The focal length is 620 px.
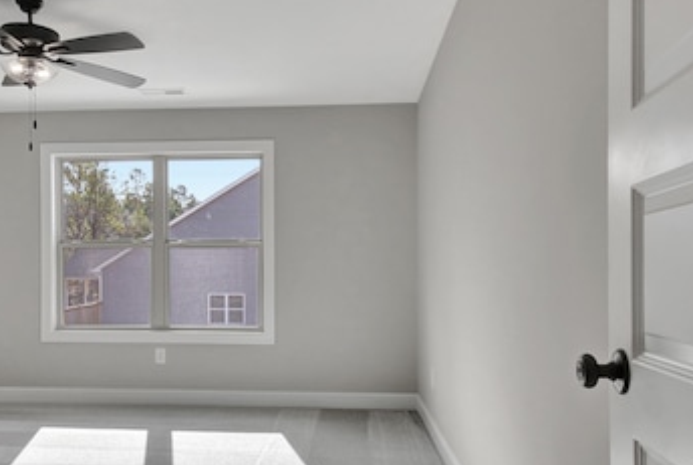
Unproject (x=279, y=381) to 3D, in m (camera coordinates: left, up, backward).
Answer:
(0.57, -1.25, -5.04)

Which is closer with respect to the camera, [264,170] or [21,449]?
[21,449]

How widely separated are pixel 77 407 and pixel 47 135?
7.62 ft

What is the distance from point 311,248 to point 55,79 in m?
2.29

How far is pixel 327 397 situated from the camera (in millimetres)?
4985

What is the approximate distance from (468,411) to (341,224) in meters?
2.42

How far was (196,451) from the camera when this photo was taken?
3.62 meters

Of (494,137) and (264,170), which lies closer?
(494,137)

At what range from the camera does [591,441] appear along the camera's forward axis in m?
1.46

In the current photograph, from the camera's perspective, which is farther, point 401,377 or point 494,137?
point 401,377

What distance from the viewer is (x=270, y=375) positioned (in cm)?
504

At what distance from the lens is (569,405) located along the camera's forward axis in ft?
5.31

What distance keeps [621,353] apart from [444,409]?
288cm

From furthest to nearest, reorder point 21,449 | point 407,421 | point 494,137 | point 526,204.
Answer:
point 407,421 > point 21,449 > point 494,137 > point 526,204

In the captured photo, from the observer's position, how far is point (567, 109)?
1701 mm

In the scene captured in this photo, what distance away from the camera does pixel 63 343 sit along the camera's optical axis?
16.4 feet

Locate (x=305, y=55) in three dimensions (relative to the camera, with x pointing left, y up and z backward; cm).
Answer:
(28, 111, -404)

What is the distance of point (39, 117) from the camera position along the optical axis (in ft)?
16.9

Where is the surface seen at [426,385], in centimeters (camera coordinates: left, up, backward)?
(-57, -113, -455)

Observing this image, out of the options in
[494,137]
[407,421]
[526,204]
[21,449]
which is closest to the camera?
[526,204]

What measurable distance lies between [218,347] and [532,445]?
3.55 metres

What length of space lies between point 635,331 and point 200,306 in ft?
15.1

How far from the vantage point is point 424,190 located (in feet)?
15.4
